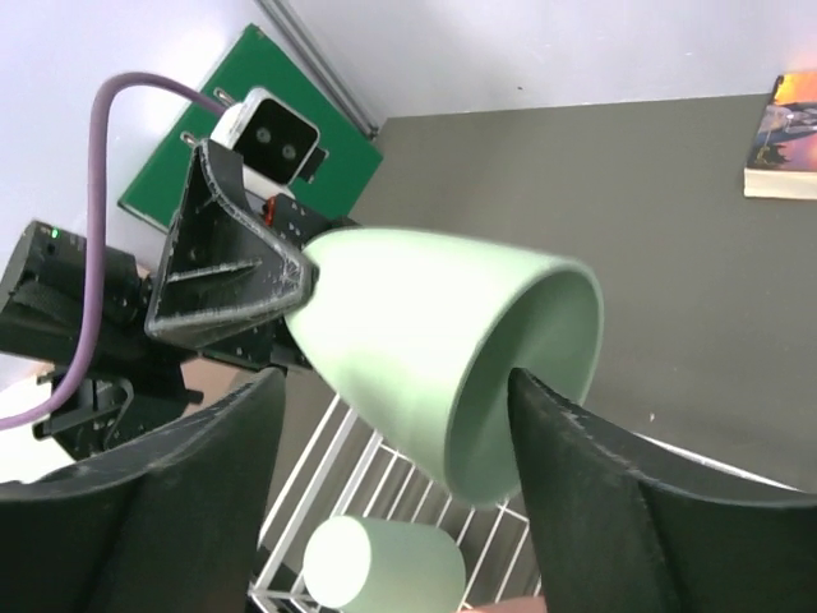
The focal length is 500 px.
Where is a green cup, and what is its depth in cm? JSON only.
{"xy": [418, 322], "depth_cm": 13.6}
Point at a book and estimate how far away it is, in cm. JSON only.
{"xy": [781, 166], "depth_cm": 47.8}
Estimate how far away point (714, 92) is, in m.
0.594
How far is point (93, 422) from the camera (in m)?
0.298
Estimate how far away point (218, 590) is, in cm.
9.3
